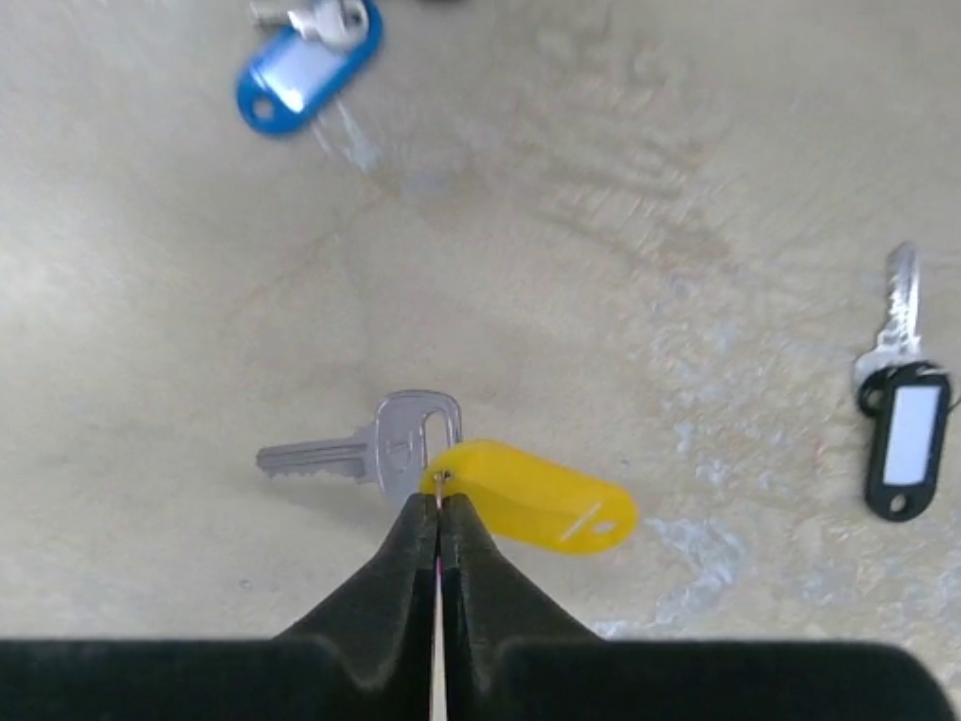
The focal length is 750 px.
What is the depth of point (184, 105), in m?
0.209
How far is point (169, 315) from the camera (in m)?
0.212
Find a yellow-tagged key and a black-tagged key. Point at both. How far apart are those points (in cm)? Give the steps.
Yellow-tagged key: pixel (534, 500), depth ~ 17.5 cm
Black-tagged key: pixel (908, 400), depth ~ 21.5 cm
Difference in the image plane ~ 11.8 cm
Depth difference = 21.5 - 17.5 = 4.0 cm
Straight-line distance = sqrt(difference in the image plane**2 + depth difference**2) = sqrt(11.8**2 + 4.0**2) = 12.5 cm
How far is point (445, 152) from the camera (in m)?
0.214
